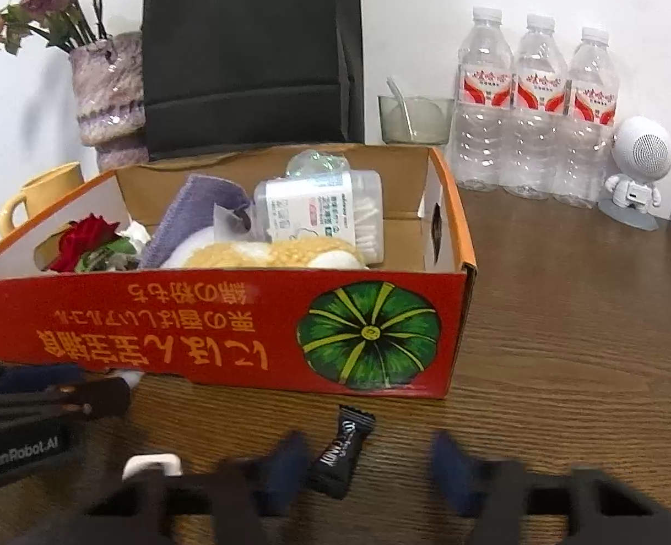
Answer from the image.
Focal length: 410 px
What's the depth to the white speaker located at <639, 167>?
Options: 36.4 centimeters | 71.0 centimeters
36.4 centimeters

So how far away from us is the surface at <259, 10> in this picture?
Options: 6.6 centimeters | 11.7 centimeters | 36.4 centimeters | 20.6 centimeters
36.4 centimeters

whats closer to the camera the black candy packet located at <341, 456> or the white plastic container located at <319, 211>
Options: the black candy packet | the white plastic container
the black candy packet

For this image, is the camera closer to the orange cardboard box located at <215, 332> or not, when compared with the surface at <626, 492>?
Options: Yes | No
No

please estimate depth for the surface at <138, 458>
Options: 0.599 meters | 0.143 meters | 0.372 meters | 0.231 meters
0.143 meters

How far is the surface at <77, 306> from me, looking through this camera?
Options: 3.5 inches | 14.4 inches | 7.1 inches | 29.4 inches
7.1 inches

